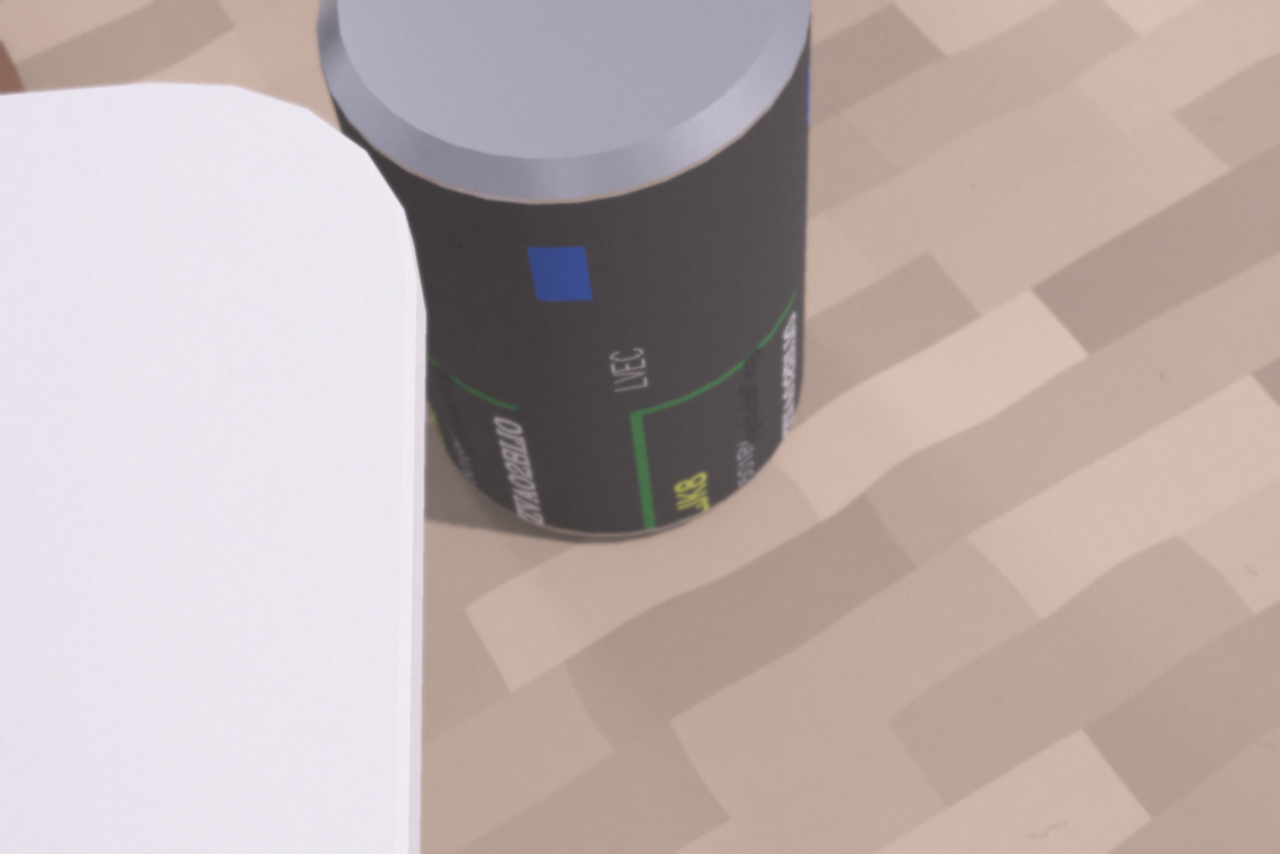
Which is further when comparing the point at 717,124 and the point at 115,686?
the point at 717,124

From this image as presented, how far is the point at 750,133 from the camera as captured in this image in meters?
0.262

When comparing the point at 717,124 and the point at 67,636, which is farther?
the point at 717,124

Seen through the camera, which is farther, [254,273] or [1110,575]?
[1110,575]

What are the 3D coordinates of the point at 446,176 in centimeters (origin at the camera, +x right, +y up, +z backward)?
(-2.7, 3.5, -25.8)

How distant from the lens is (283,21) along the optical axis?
421 mm

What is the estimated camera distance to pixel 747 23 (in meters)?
0.265

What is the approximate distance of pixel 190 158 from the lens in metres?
0.202

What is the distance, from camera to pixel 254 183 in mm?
200

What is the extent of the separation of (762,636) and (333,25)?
135 millimetres

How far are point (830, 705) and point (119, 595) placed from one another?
0.581ft

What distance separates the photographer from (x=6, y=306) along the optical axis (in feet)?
0.635

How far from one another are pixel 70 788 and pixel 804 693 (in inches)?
7.21

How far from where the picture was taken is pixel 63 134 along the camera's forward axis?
205 mm

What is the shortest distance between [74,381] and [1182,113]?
0.897ft

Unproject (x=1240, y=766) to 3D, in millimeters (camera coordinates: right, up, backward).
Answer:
(103, -58, -318)

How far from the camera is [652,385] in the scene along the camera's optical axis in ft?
0.987

